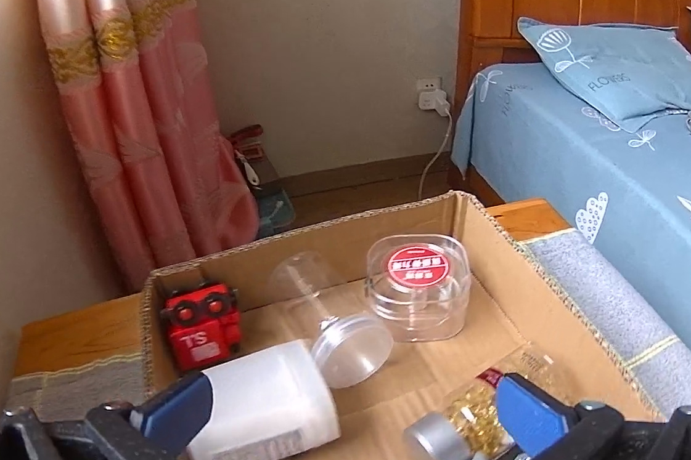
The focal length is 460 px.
If this camera image were flipped horizontally twice, which side of the red-label lid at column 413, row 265 would the red toy train be on: right or left?
=> left
Should a gripper that must stay clear of the red toy train avoid moving right from the red-label lid, as seen by the camera?
=> no
With x increasing rightward, is the step dx from the image centre to the cardboard box at column 515, row 303 positive?
=> yes
